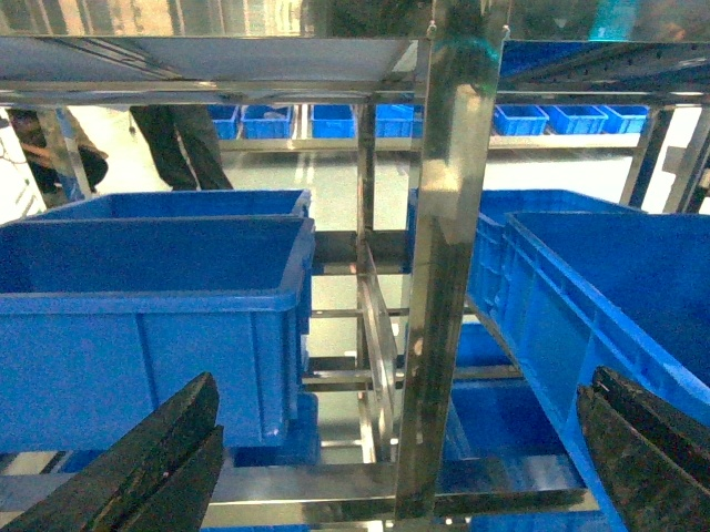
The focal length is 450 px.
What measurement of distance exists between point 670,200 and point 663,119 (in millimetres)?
200

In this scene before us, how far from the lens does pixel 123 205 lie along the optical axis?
3.202 feet

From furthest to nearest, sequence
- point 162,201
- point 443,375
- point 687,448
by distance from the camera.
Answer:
point 162,201, point 443,375, point 687,448

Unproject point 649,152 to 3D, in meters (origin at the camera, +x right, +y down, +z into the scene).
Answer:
(0.633, -0.283, 0.994)

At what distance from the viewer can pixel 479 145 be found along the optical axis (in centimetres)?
24.1

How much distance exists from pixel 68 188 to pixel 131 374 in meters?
0.81

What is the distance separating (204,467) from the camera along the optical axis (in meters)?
0.09

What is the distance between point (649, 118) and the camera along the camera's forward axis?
38.72 inches

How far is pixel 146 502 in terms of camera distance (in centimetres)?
7.4

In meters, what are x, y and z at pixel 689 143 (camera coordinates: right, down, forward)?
(0.725, -0.304, 0.999)

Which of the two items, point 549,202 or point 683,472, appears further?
point 549,202

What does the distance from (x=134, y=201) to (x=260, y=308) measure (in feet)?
2.46

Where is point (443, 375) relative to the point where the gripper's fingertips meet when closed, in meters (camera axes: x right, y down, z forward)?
(0.049, 0.050, 0.236)

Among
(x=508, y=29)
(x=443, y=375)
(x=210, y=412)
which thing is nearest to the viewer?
(x=210, y=412)

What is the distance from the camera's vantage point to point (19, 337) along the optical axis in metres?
0.39

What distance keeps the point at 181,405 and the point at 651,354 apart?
327 mm

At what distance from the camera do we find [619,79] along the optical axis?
1.587 ft

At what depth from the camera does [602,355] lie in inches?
14.98

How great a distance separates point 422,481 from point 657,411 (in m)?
0.36

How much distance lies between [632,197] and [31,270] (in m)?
1.20

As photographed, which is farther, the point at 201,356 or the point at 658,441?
the point at 201,356

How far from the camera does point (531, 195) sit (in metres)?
1.11

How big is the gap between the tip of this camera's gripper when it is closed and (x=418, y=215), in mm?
182

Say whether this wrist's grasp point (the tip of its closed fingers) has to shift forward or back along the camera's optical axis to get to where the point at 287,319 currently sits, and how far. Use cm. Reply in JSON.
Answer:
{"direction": "forward", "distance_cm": 32.4}

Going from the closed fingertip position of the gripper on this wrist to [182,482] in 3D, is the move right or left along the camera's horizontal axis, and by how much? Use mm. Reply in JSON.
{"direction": "left", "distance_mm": 43}

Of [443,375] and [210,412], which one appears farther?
[443,375]

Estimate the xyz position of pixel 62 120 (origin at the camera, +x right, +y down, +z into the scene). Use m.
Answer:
(-0.656, -0.344, 0.963)
